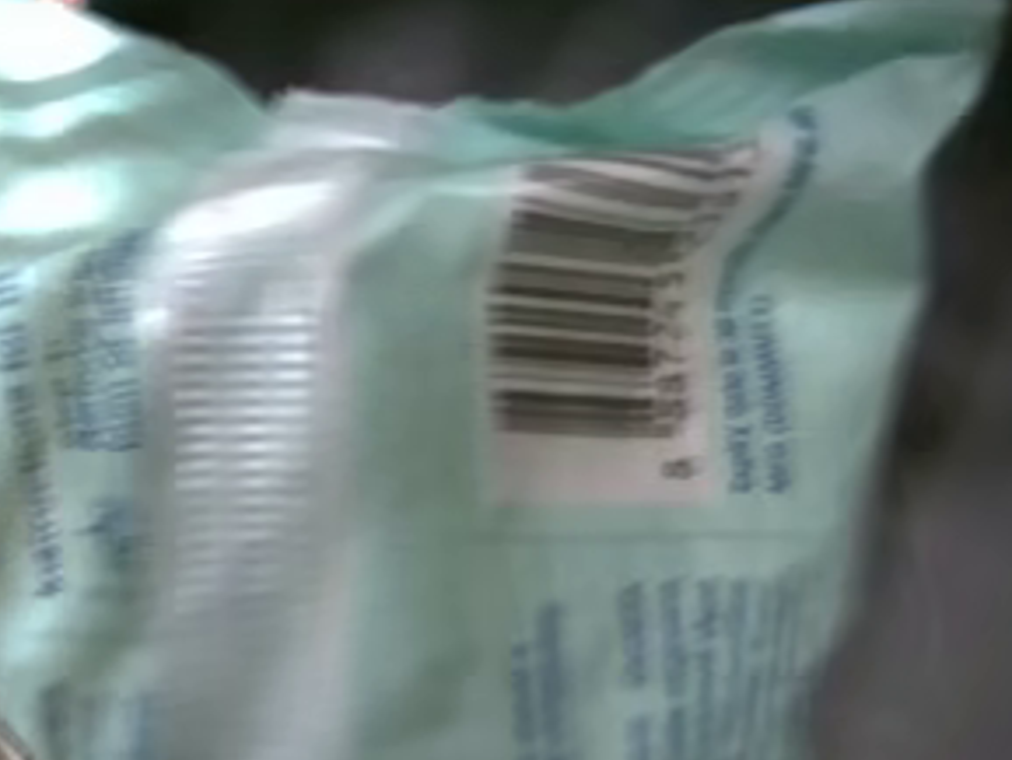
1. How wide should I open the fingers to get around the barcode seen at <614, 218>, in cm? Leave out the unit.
1.4
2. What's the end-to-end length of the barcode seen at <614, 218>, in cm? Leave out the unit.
2.1
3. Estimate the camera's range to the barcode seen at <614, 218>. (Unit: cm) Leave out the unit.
8.1
